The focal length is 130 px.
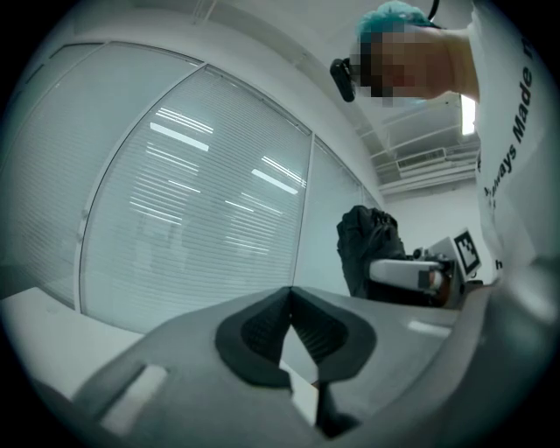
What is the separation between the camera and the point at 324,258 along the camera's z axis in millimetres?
1343

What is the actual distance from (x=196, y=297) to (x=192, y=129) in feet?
3.68

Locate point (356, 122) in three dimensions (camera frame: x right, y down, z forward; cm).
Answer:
(168.7, -227.0, 233.2)

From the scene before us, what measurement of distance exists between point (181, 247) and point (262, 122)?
4.017ft

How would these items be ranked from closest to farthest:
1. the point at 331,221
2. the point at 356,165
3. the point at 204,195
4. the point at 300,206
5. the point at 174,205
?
the point at 174,205, the point at 204,195, the point at 300,206, the point at 331,221, the point at 356,165

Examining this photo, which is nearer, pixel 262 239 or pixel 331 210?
pixel 262 239

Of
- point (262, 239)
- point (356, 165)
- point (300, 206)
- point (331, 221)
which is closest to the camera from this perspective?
point (262, 239)

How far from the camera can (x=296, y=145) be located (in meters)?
1.27

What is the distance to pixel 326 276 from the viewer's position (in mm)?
1348

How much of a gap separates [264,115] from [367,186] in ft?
7.79

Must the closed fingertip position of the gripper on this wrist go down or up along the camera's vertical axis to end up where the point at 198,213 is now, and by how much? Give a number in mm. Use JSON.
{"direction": "up", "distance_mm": 108}

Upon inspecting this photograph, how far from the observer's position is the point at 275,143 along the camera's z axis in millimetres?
1118

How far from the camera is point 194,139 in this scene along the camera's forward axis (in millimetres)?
720

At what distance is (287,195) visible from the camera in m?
1.14

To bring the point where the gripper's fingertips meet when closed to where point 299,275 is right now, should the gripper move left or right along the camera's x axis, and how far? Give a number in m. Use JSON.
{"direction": "right", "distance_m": 0.149}

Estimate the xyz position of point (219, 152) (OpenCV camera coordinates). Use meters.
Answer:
(-0.445, -0.499, 0.821)

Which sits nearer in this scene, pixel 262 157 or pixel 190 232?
pixel 190 232

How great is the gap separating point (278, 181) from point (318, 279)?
1.04m

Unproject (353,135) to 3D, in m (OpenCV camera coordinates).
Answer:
(1.534, -1.901, 2.345)

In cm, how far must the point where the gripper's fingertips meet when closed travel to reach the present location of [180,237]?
81.0

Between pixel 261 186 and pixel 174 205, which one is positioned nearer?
pixel 174 205

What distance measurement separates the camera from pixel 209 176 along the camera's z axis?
77.9 centimetres

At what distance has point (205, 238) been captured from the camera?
73.9 centimetres

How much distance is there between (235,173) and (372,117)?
3.03m

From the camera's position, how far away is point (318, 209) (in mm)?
1367

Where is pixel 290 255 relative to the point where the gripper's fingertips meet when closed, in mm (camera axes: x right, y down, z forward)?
(60, 225, 979)

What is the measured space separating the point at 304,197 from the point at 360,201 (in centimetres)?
139.2
